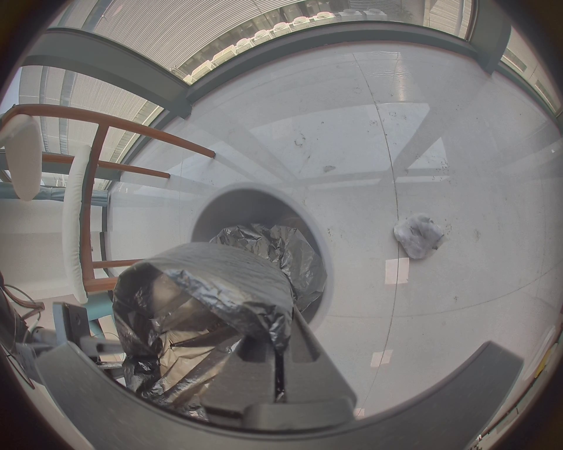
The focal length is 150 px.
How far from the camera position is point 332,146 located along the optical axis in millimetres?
354

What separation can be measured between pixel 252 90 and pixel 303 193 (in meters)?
0.463

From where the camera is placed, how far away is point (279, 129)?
0.411 meters

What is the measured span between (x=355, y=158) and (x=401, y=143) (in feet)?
0.434

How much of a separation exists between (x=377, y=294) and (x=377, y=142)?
0.383 metres

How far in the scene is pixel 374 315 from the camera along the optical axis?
1.040ft

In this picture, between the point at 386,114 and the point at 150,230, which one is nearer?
the point at 386,114

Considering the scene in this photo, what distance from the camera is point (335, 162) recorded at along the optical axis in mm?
354

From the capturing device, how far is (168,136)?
1.077ft

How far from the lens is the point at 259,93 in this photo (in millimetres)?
438

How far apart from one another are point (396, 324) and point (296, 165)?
0.512 m

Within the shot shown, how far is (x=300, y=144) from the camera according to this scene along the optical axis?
387 mm

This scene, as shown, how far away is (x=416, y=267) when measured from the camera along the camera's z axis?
0.281 meters

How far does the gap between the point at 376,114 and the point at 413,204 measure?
25.2 centimetres

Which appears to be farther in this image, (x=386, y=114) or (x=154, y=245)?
(x=154, y=245)

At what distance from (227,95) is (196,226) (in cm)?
62.0

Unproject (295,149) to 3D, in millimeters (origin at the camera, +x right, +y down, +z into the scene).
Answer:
(40, -210, 394)

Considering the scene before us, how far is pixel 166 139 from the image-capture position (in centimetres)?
32.9

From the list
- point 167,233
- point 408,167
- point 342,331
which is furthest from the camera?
point 167,233

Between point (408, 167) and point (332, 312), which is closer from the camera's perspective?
point (408, 167)

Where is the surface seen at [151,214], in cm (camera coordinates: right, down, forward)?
(-76.2, -6.1, 72.0)

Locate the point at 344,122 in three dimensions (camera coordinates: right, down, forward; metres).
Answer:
(0.171, -0.273, 0.339)

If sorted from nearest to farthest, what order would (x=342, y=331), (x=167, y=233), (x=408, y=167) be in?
(x=408, y=167) → (x=342, y=331) → (x=167, y=233)
